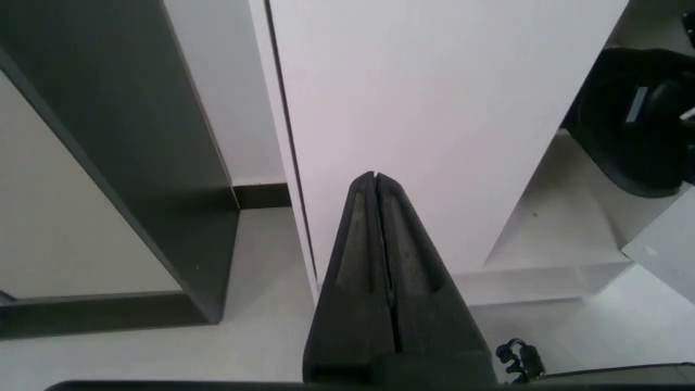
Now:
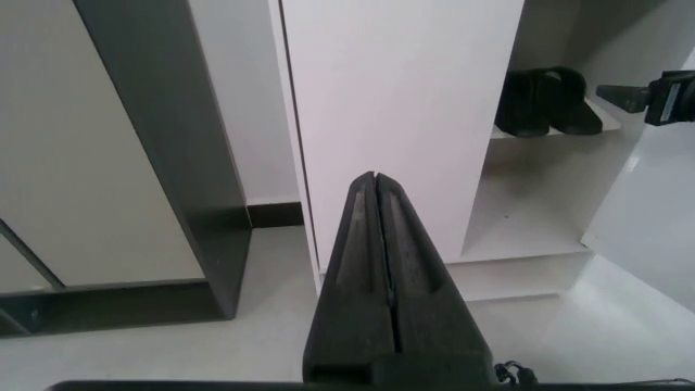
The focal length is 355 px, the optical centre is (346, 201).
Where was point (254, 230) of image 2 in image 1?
[242, 212]
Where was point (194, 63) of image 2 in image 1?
[151, 20]
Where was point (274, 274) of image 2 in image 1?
[265, 267]
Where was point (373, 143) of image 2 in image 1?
[391, 153]
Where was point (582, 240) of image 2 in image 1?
[624, 249]
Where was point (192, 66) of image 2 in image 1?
[148, 25]
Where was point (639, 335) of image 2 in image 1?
[669, 348]
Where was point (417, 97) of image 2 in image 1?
[459, 96]
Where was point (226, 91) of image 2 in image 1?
[198, 54]
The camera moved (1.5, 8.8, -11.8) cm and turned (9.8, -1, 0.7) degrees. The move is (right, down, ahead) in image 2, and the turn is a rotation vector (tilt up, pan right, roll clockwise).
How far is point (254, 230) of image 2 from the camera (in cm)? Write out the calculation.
Match in image 1: (242, 212)
Lens distortion: small
Corrected for the turn = (242, 212) rotated by (-9.8, 1, -0.7) degrees = (247, 275)
Parallax in y = 275 − 230 = 45 px
Pixels from centre = 275 − 201 = 74 px
Depth = (focal length × move down − pixels from centre × move ahead) ÷ parallax = (355 × 8.8 − 74 × (-11.8)) ÷ 45 = (3124 − (-873.2)) ÷ 45 = 3997.2 ÷ 45 = 88.8 cm
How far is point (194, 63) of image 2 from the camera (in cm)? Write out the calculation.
Match in image 1: (151, 20)
Lens distortion: small
Corrected for the turn = (151, 20) rotated by (-9.8, 1, -0.7) degrees = (170, 94)
Parallax in y = 94 − 63 = 31 px
Pixels from centre = 94 − 201 = -107 px
Depth = (focal length × move down − pixels from centre × move ahead) ÷ parallax = (355 × 8.8 − (-107) × (-11.8)) ÷ 31 = (3124 − 1262.6) ÷ 31 = 1861.4 ÷ 31 = 60.0 cm
